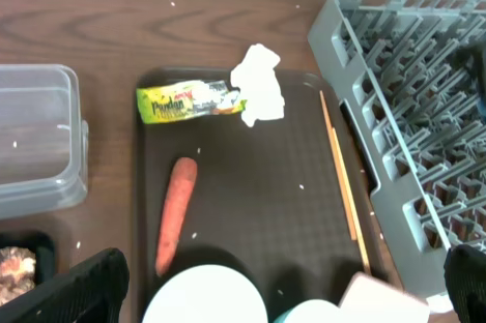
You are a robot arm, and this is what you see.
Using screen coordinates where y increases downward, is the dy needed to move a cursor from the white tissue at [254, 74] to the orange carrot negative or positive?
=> Positive.
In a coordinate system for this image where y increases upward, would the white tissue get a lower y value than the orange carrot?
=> No.
